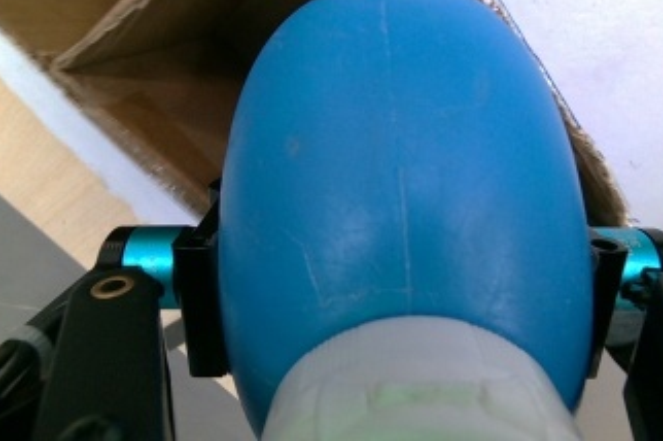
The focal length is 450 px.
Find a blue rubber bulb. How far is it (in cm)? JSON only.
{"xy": [402, 198], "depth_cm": 6.8}
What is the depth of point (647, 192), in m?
0.30
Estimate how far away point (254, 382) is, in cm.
7.1
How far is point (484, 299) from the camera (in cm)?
6.6
